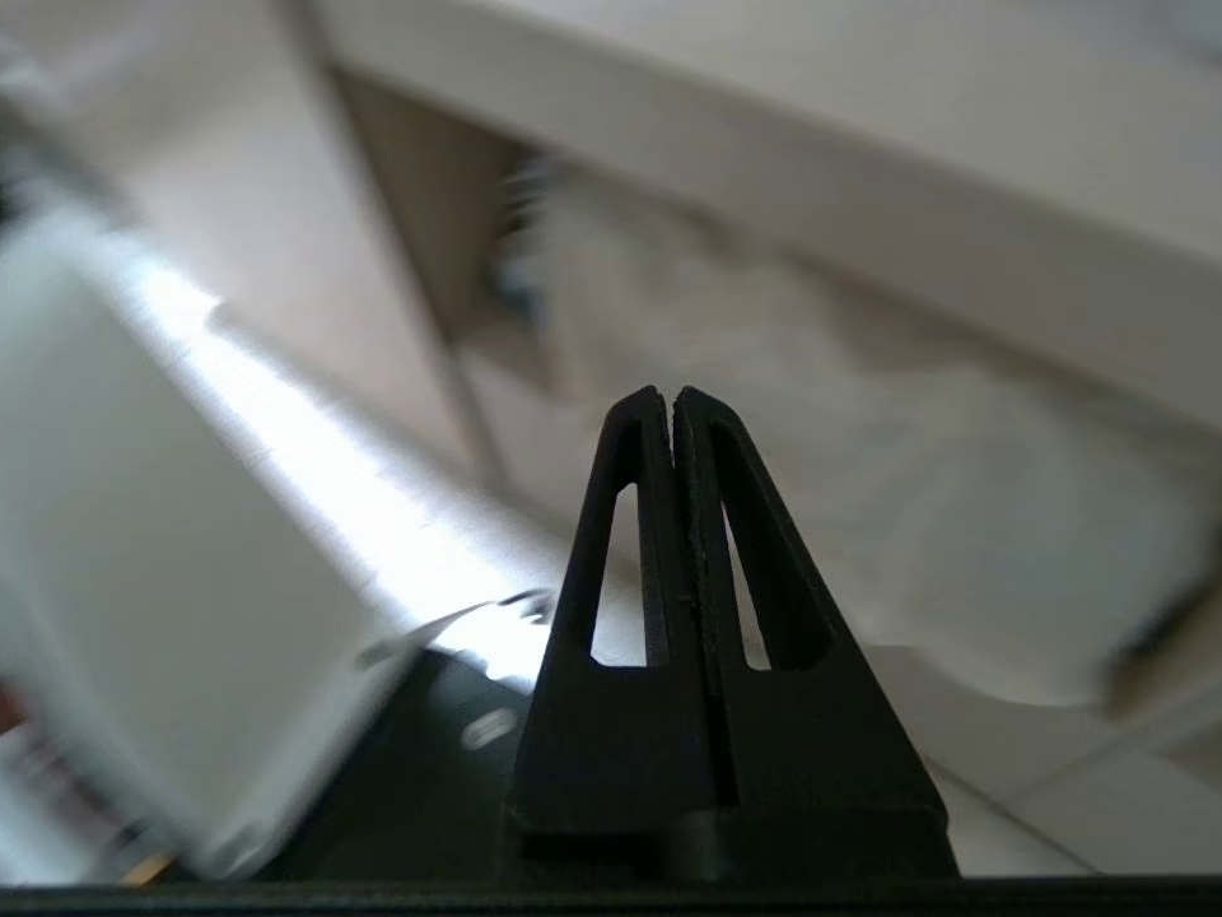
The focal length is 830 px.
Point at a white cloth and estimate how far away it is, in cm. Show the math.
Position in the image: (903, 508)
Opposite edges: (542, 329), (1185, 599)
Apparent size = sqrt((1185 - 542)**2 + (599 - 329)**2) = 697 px
True size ~ 64.8 cm
Distance from the camera = focal length * true size / apparent size = 830 * 64.8 / 697 = 77.2 cm
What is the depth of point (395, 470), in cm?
143.2
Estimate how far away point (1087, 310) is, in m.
0.412
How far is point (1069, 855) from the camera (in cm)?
99.3
